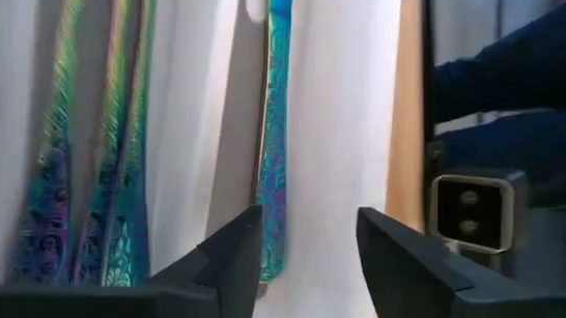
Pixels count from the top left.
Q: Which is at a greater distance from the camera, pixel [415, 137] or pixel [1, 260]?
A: Pixel [415, 137]
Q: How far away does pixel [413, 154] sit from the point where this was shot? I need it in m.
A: 0.219 metres
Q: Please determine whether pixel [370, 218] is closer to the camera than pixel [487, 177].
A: Yes
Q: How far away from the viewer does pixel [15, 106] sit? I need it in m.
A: 0.094 metres
